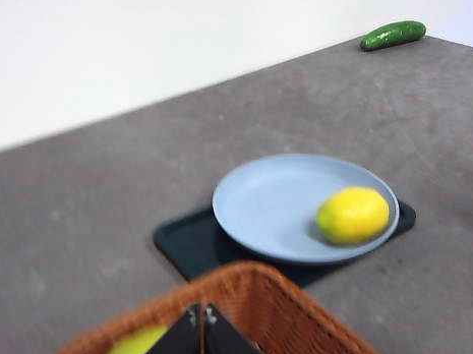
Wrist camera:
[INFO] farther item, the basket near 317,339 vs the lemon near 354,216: lemon
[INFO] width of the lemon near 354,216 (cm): 7.3
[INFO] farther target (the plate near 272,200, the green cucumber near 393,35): green cucumber
